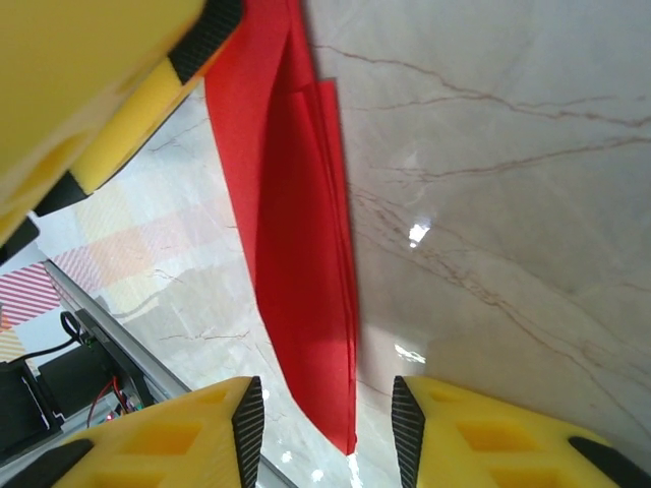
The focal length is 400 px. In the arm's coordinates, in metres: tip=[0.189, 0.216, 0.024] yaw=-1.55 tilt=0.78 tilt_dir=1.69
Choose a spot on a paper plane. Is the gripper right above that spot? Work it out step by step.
Paper plane: at (294, 253)
Where the gripper would land: (374, 355)
Offset right in the picture: about -0.023 m
Offset up in the picture: about 0.023 m
Picture right, in the arm's axes = (cos(yaw), sin(yaw)) = (cos(-1.55), sin(-1.55)) = (0.021, -1.000)
Picture up, in the arm's axes = (-sin(yaw), cos(yaw)) = (1.000, 0.021)
Move = offset right * picture right + offset up * picture up = -0.023 * (0.021, -1.000) + 0.023 * (1.000, 0.021) = (0.023, 0.023) m
New position = tip + move = (0.189, 0.216) + (0.023, 0.023) = (0.212, 0.239) m
Distance to move = sqrt(0.023^2 + 0.023^2) = 0.033 m
Lined up (within 0.02 m)? 0.033 >= 0.02, so no
